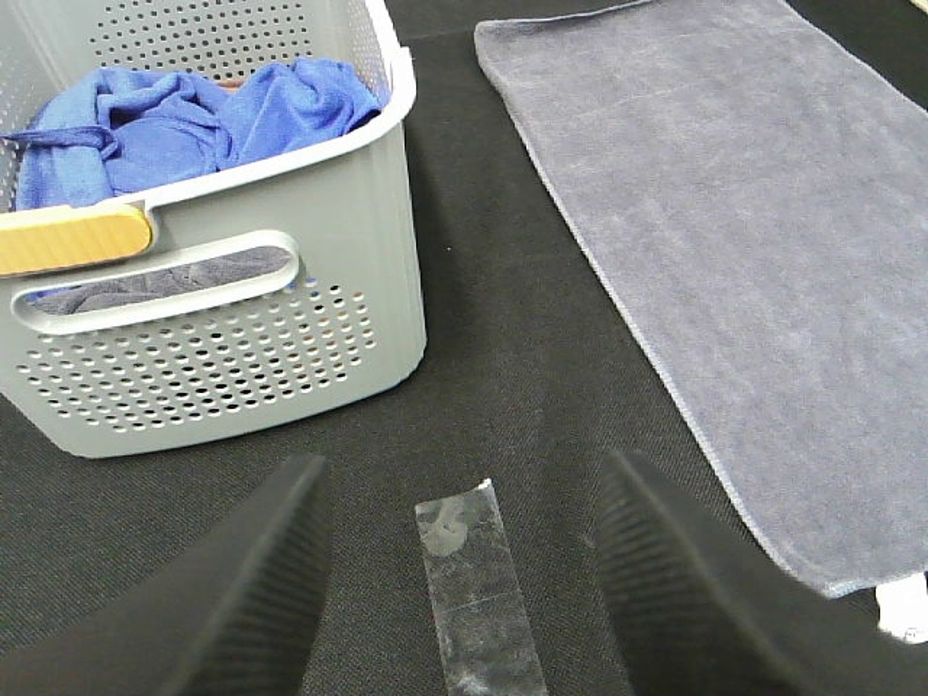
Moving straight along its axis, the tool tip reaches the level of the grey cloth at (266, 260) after 0.221 m.
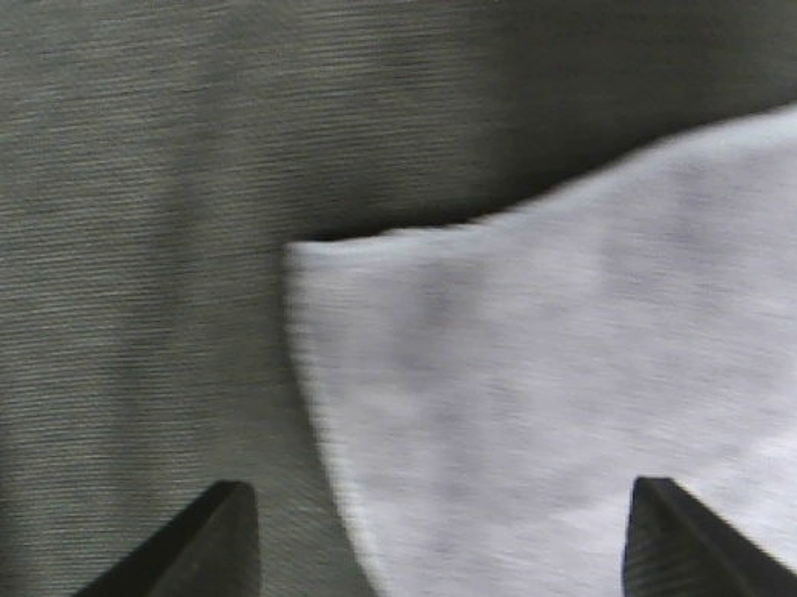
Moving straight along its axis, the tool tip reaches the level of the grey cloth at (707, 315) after 0.070 m.
